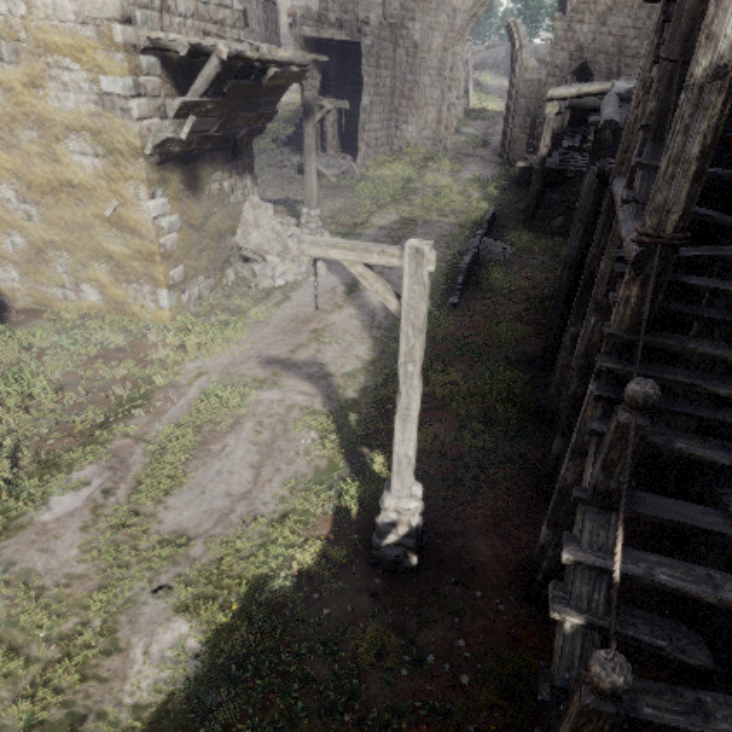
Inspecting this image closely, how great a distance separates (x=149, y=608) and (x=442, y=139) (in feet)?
107

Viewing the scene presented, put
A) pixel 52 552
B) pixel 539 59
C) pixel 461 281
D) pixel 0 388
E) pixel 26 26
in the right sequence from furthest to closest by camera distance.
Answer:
1. pixel 539 59
2. pixel 461 281
3. pixel 26 26
4. pixel 0 388
5. pixel 52 552

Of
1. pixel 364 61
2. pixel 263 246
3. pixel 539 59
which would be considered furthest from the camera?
pixel 539 59

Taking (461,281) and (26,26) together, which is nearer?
(26,26)

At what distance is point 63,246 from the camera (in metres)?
15.4

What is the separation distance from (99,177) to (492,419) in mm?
10634

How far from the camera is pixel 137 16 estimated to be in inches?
524

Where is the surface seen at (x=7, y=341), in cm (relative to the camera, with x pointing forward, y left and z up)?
(1426, 817, 44)

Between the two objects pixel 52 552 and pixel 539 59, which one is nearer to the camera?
pixel 52 552

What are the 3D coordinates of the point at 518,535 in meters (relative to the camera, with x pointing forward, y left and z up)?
(8.73, -2.55, -2.84)

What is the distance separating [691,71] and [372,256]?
3.48 metres

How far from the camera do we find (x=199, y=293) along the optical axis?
16866 mm

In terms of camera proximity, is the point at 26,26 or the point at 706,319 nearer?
the point at 706,319

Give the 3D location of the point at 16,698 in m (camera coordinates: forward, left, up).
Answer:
(6.40, 3.86, -3.74)

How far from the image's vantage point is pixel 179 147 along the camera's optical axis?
47.6 feet

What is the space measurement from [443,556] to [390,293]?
14.2ft

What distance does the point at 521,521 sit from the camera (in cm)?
901

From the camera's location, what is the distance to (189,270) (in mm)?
16168

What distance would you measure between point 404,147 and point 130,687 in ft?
110

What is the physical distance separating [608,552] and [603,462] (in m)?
0.83

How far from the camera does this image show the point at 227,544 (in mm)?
8562

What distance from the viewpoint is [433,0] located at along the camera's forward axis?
105ft

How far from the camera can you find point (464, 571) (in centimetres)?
813
